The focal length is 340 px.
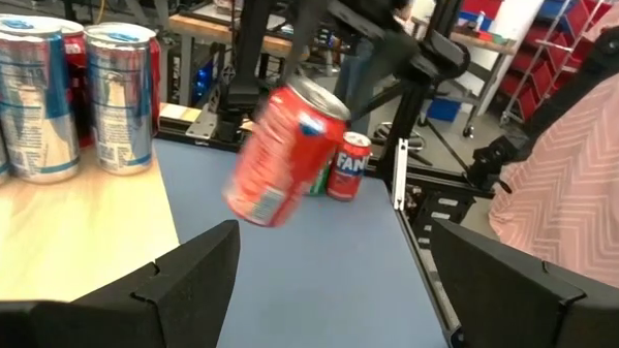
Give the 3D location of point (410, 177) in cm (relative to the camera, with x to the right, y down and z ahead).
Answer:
(23.4, 0.7, 77.8)

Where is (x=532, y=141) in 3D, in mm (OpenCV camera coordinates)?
(454, -65, 682)

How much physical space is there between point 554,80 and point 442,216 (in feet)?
12.570

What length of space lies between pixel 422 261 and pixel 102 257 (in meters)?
0.478

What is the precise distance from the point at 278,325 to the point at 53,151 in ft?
1.027

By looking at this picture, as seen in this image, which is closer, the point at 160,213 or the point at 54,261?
the point at 54,261

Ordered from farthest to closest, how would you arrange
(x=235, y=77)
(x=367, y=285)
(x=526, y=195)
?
(x=526, y=195), (x=235, y=77), (x=367, y=285)

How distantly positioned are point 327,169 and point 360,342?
304 mm

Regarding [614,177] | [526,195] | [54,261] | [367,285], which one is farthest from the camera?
[526,195]

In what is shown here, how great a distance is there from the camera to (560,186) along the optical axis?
6.283 ft

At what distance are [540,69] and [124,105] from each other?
4703mm

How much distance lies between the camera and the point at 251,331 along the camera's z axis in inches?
16.12

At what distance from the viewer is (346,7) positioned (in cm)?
29.2

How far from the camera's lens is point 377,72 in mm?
320

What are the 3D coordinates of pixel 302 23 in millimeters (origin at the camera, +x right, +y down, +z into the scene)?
(-6, -127, 282)

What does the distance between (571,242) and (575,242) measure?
0.063ft

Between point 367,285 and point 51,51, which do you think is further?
point 367,285

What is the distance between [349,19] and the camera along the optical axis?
292mm

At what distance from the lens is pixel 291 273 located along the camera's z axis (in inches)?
19.27

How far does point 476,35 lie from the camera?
3.319 m

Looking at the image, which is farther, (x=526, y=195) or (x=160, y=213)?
(x=526, y=195)

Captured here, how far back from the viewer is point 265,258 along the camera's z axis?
500 mm

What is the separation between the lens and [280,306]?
0.446 m
